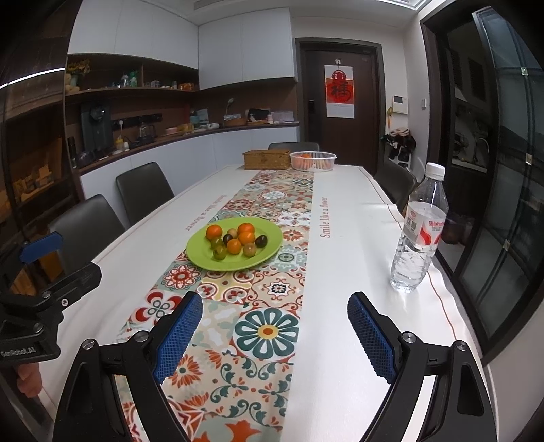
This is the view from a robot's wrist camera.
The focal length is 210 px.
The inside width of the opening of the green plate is 196 mm.
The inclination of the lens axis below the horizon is 27 deg.
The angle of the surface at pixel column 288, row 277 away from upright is 90 deg.
